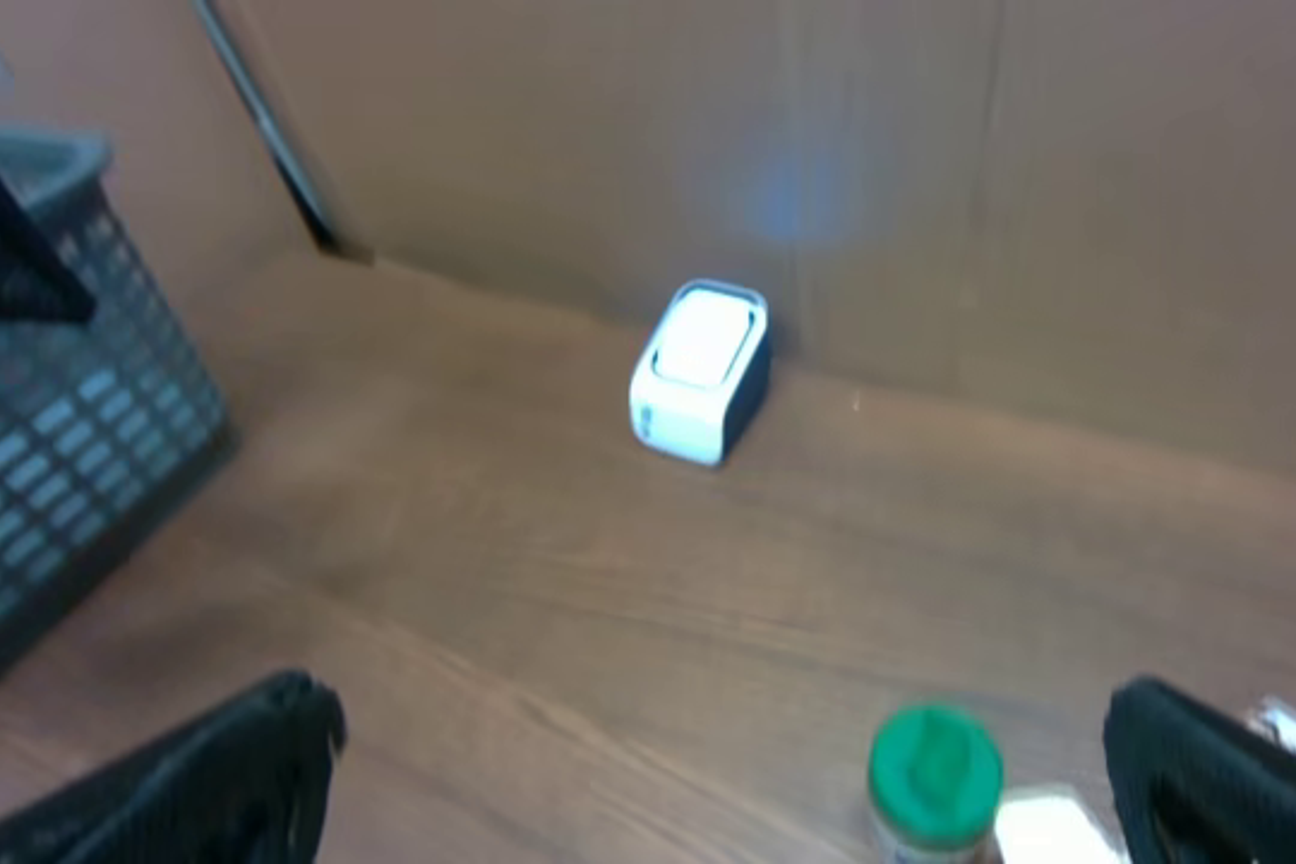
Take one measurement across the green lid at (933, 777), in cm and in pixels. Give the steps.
Actual size ≈ 6.3 cm
Edge pixels: (870, 777), (1002, 777)
Size in the image = 1002 - 870 = 132 px
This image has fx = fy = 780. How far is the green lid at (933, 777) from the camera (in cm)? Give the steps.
Distance = focal length · actual size / size in the image = 780 · 6.3 / 132 = 37.2 cm
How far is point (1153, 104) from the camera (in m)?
0.46
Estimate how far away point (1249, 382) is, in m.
0.55
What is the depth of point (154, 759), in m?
0.07
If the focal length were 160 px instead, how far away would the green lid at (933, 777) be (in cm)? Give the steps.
Distance = focal length · actual size / size in the image = 160 · 6.3 / 132 = 7.6 cm
